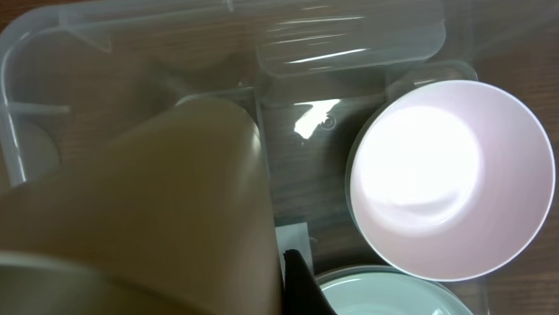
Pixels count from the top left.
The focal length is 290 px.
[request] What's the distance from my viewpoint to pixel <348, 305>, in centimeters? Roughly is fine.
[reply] 23 centimeters.
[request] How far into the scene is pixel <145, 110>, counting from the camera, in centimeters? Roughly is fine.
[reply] 24 centimeters.
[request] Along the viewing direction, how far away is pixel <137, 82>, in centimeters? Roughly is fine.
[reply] 24 centimeters.
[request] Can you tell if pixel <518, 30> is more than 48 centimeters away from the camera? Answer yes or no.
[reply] No.
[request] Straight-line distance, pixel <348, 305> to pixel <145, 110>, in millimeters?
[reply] 227 millimeters.
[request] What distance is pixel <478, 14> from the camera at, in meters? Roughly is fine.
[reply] 0.23 meters.
